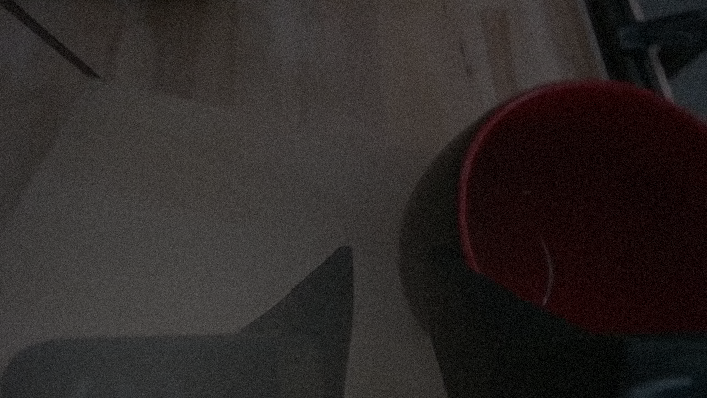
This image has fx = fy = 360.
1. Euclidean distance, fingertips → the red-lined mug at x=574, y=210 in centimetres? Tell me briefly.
From the fingertips, the distance to the red-lined mug at x=574, y=210 comes to 8.9 centimetres.
